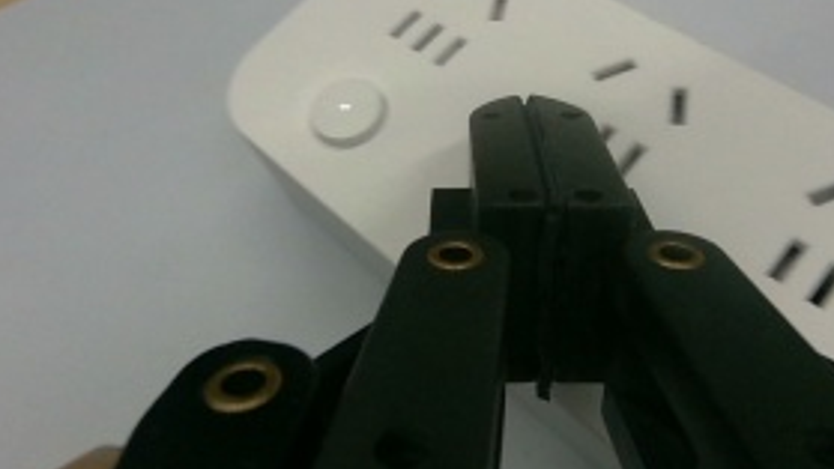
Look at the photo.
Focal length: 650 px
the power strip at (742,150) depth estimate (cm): 11.3
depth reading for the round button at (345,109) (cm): 13.0
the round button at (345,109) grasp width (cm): 1.5
